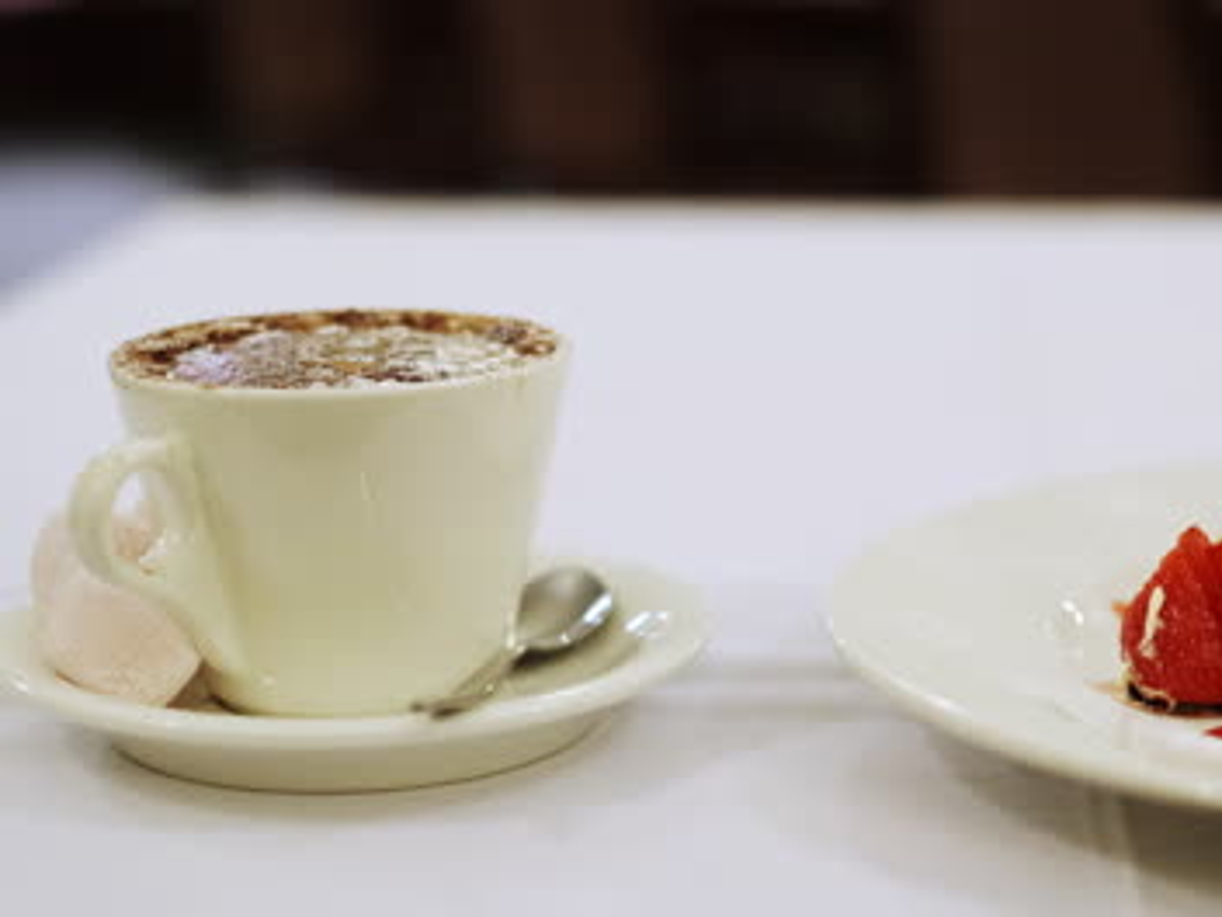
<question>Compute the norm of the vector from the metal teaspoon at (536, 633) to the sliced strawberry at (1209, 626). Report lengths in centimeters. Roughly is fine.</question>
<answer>14 centimeters</answer>
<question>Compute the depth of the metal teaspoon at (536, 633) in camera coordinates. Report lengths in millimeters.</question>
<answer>629 millimeters</answer>
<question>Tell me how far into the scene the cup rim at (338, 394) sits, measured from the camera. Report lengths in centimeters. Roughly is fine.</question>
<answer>57 centimeters</answer>
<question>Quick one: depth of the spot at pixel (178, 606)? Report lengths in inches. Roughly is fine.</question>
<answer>23 inches</answer>
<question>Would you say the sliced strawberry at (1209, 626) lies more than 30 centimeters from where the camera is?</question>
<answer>Yes</answer>
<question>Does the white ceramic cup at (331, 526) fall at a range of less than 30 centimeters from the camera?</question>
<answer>No</answer>
